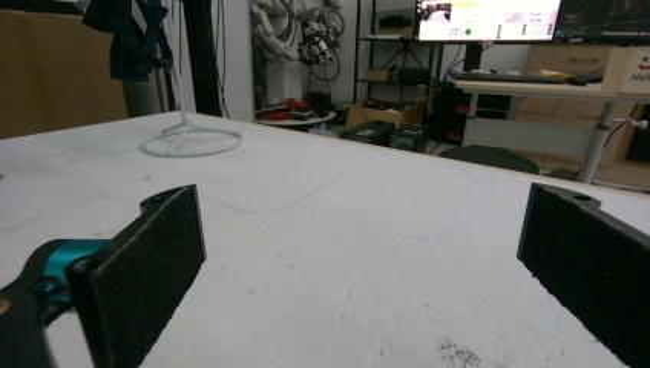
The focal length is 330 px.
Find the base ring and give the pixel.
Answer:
(192,140)

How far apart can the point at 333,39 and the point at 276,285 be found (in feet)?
10.61

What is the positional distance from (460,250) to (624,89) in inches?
52.70

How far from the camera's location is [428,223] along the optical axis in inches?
10.74

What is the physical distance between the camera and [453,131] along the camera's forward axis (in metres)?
2.75

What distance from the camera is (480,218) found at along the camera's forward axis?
282 millimetres

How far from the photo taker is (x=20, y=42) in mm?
1586

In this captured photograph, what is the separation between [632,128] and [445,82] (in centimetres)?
120.4

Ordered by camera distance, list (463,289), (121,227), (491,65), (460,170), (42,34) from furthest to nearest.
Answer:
(491,65)
(42,34)
(460,170)
(121,227)
(463,289)

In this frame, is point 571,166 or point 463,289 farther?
point 571,166

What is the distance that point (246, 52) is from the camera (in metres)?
2.54

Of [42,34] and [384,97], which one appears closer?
[42,34]

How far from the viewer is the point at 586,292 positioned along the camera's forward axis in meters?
0.07

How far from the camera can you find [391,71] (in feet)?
10.20

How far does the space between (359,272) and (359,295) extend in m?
0.02

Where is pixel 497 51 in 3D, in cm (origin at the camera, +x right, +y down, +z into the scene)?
(125.6, -96.2, 241.2)

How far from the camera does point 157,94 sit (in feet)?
7.27

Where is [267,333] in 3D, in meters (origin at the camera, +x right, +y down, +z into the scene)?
(-0.029, 0.075, 0.166)
